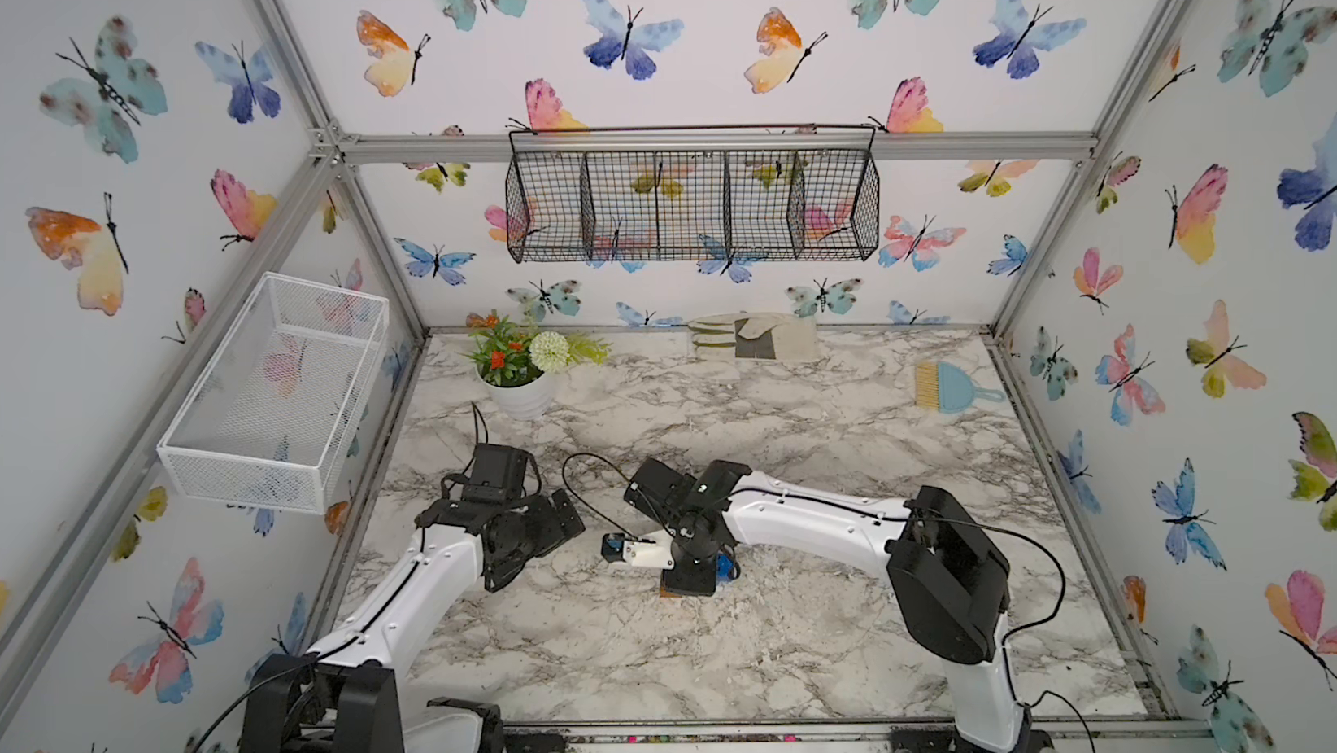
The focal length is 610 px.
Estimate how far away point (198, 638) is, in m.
0.719
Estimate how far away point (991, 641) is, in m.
0.510
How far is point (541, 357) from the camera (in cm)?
97.7
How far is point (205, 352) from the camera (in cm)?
66.2
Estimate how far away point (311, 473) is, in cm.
62.9
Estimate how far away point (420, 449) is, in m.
1.057
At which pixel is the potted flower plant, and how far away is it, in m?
(516, 365), 0.980 m
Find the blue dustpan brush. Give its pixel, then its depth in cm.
(943, 387), 113.8 cm
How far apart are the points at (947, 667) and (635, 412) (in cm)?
66.6
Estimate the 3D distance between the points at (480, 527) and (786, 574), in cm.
49.6
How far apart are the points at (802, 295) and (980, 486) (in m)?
0.478
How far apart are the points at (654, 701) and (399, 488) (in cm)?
53.2
